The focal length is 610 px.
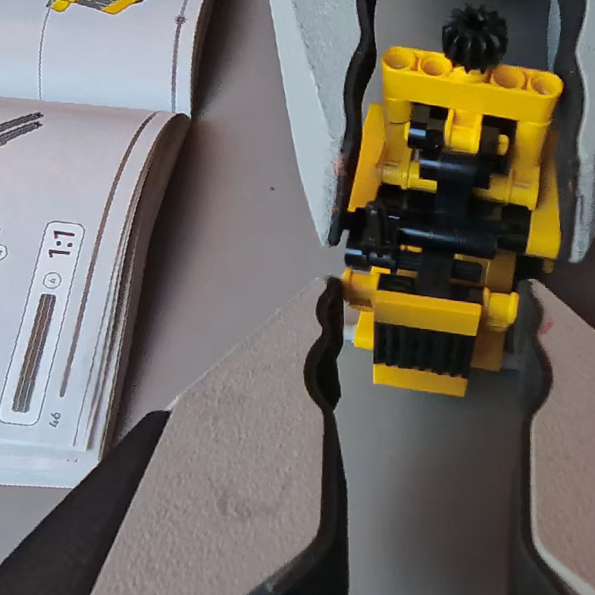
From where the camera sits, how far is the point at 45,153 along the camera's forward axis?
0.641ft

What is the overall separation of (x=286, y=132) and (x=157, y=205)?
49 mm

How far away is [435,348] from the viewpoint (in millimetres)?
139

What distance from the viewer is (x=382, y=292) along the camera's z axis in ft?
0.440

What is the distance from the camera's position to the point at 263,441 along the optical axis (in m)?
0.089

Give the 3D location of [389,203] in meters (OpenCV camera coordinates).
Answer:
(0.023, -0.022, 0.145)

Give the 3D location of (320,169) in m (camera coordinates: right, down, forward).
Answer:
(0.007, -0.028, 0.139)

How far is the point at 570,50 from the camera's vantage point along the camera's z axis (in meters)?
0.124

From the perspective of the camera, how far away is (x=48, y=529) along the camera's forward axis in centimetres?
8.1

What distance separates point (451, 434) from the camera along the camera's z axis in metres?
0.156

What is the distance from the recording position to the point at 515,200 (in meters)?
0.137

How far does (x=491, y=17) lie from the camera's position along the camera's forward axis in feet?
0.402

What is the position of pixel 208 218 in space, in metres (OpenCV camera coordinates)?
(-0.024, -0.024, 0.201)
